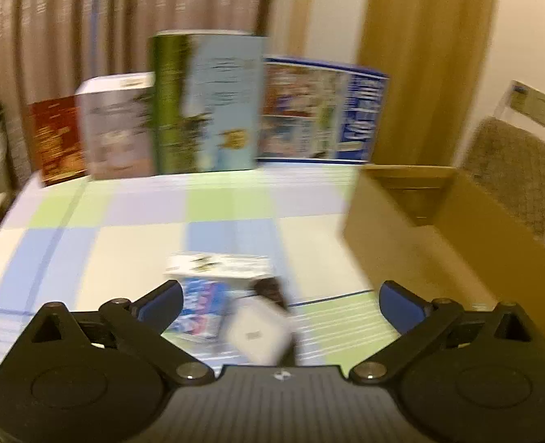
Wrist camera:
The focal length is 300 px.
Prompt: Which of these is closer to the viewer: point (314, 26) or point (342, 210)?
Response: Comparing point (314, 26) with point (342, 210), the nearer to the camera is point (342, 210).

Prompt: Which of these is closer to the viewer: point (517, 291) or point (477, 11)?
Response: Comparing point (517, 291) with point (477, 11), the nearer to the camera is point (517, 291).

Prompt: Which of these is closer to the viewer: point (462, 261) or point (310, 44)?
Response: Comparing point (462, 261) with point (310, 44), the nearer to the camera is point (462, 261).

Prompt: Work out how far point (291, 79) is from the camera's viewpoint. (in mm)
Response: From the viewpoint of this photo, point (291, 79) is 555 millimeters away.

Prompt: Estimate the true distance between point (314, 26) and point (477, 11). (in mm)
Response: The distance separating point (314, 26) and point (477, 11) is roughly 545 millimeters.

